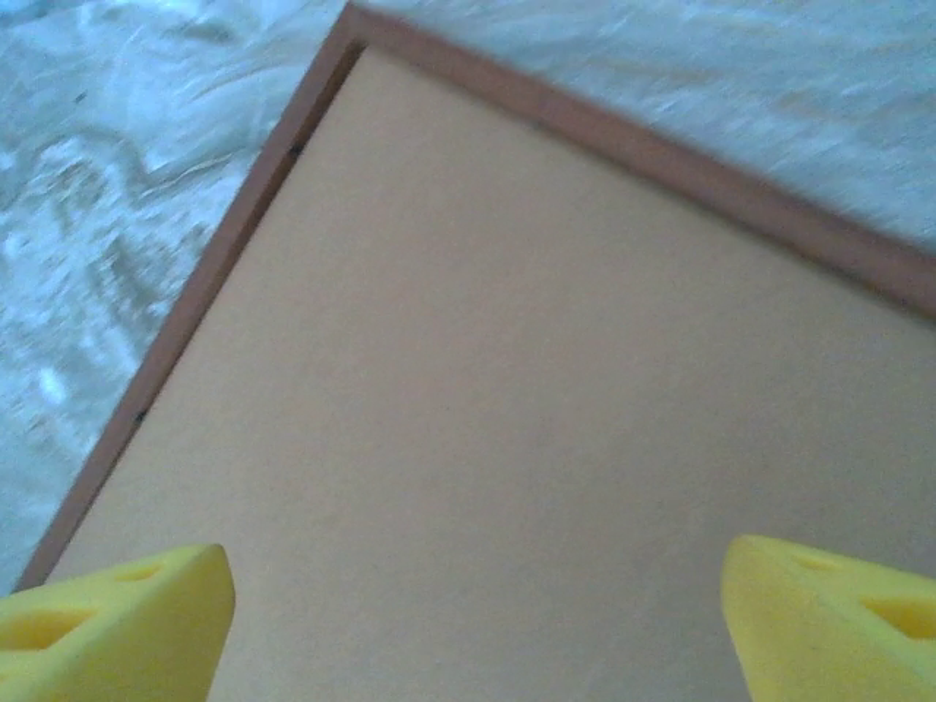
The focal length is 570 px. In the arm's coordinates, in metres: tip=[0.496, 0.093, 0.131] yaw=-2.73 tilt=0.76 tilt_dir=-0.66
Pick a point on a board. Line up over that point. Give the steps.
Board: at (481, 411)
Spot straight below the gripper: (612, 516)
Gap right in the image: about -0.045 m
Gap up in the image: about 0.038 m
Image right, in the arm's axes = (cos(yaw), sin(yaw)) = (cos(-2.73), sin(-2.73)) = (-0.916, -0.400)
Image up, in the arm's axes = (-sin(yaw), cos(yaw)) = (0.400, -0.916)
Move = gap right * image right + gap up * image up = -0.045 * (-0.916, -0.400) + 0.038 * (0.400, -0.916) = (0.056, -0.017) m
Goal = tip + move = (0.496, 0.093) + (0.056, -0.017) = (0.552, 0.076) m
Distance to move = sqrt(0.056^2 + (-0.017)^2) = 0.059 m
Lined up to begin with (within 0.02 m)? 0.059 >= 0.02, so no
